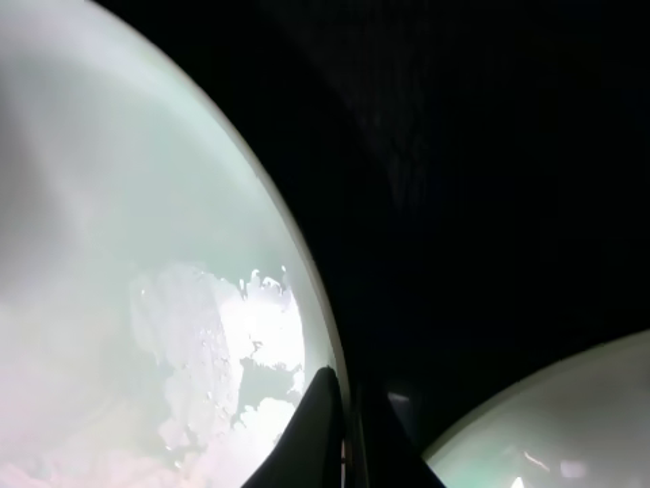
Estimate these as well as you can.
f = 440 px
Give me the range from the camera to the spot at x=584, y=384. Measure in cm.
9.4
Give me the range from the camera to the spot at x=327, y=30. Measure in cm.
9.4
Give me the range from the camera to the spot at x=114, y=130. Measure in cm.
11.0
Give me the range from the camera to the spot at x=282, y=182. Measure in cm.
10.0
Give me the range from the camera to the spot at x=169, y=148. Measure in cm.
10.7
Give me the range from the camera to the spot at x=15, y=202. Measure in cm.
12.6
